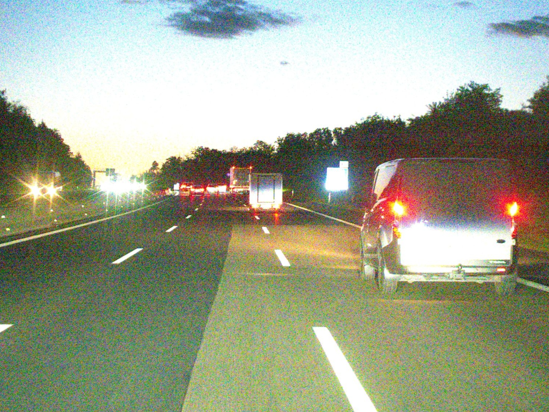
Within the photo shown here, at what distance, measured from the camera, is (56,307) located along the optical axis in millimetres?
16310

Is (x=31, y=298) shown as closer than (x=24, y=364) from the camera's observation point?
No

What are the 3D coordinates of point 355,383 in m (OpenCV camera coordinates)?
(0.65, 1.42, 10.17)

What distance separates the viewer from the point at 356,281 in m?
21.2

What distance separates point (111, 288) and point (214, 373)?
8846 mm

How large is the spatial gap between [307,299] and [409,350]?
5.36 metres

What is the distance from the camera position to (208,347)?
482 inches

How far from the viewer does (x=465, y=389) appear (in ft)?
32.7

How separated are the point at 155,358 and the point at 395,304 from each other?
6104 millimetres

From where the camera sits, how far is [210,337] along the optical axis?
43.5 feet

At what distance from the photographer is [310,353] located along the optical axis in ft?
39.1

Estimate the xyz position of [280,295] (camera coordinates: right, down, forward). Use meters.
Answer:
(0.09, 1.29, 18.26)

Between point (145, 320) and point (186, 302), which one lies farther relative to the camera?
point (186, 302)

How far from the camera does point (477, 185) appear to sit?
1620cm

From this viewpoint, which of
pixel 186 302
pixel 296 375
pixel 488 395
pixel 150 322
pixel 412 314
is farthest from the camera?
pixel 186 302

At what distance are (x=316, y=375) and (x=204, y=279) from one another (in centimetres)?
1092

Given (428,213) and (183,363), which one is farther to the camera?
(428,213)

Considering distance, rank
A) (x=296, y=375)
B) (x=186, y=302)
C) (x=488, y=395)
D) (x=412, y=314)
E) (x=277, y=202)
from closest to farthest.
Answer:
1. (x=488, y=395)
2. (x=296, y=375)
3. (x=412, y=314)
4. (x=186, y=302)
5. (x=277, y=202)

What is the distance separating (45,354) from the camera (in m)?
11.5

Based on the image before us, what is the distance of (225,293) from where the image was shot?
18642 millimetres

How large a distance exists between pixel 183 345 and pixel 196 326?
166cm

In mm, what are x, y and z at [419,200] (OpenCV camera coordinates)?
(1857, -72, 16266)

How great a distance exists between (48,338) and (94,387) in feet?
10.8
